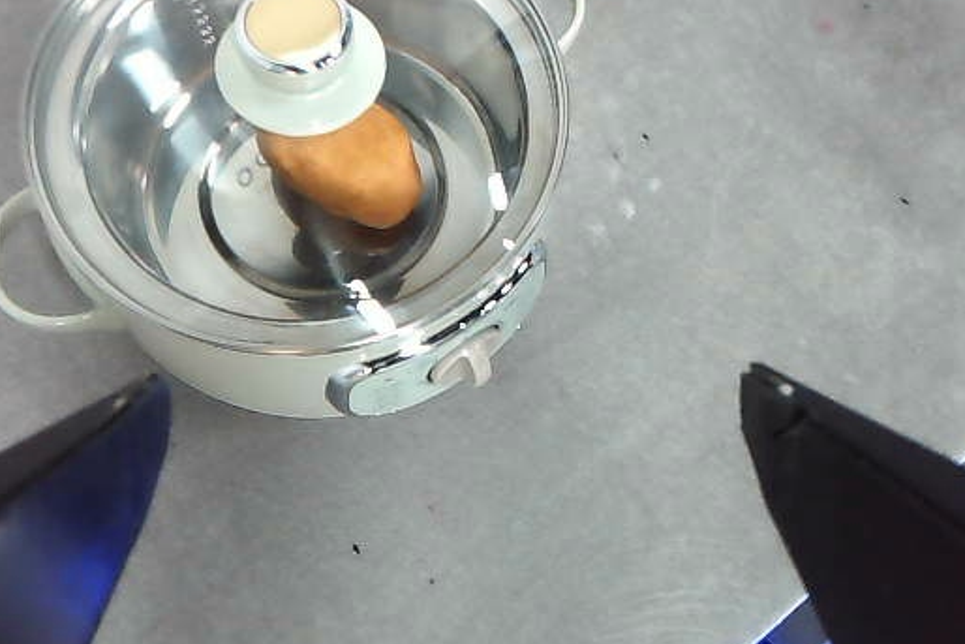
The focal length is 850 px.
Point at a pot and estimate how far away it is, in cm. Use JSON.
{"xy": [261, 340], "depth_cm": 34.5}
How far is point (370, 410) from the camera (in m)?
0.406
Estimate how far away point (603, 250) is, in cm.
51.9
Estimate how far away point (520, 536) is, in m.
0.452
